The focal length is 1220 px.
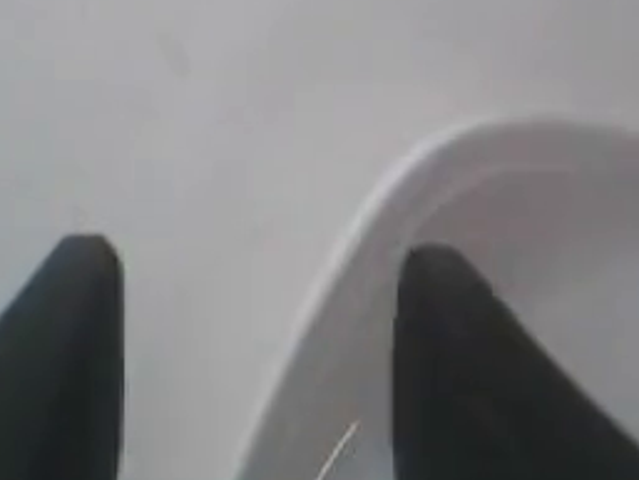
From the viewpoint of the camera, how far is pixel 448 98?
0.871 ft

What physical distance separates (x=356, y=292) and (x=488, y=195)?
3.8 cm

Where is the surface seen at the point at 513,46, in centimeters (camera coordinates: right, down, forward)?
(4.3, -4.3, 26.9)

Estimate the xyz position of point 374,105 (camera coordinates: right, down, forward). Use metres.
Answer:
(0.012, -0.029, 0.261)

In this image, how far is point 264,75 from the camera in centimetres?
25.3

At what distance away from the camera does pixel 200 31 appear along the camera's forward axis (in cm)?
24.6

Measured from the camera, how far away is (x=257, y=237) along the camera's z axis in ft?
0.847

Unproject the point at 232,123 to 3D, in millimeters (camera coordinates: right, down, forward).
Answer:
(-18, -24, 252)

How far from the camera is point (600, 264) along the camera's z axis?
0.290 m

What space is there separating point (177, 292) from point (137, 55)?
0.162 ft

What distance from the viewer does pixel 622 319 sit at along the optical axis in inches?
11.60

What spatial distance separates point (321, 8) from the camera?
0.835 feet

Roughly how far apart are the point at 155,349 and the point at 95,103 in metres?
0.052

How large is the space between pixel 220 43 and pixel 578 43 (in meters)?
0.083

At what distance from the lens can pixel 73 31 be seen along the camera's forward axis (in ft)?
0.778

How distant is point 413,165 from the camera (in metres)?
0.264
